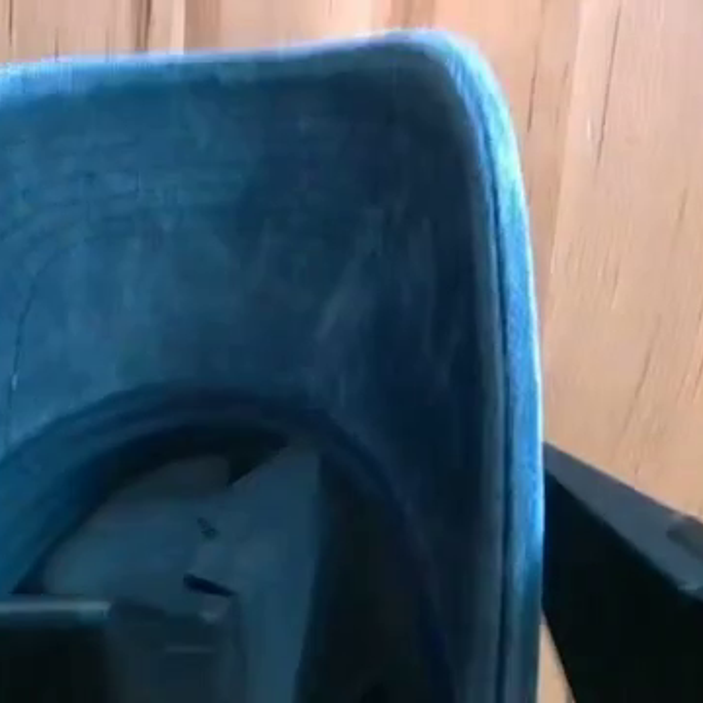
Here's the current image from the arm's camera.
Input: How far is the blue denim cap at pixel (141,293) laterally from where the fingertips are? Measure in cm. Reply in plain English.
Output: Maybe 5.9 cm to the left.
Input: The blue denim cap at pixel (141,293): how far above or below the gripper axis, as the wrist camera sees it? Measure in cm. Reply in plain English.
Output: About 1.9 cm up.
Input: Along the approach direction, how far is the blue denim cap at pixel (141,293) past the fingertips? Measure in cm. Reply in plain English.
Output: Still 3.8 cm.
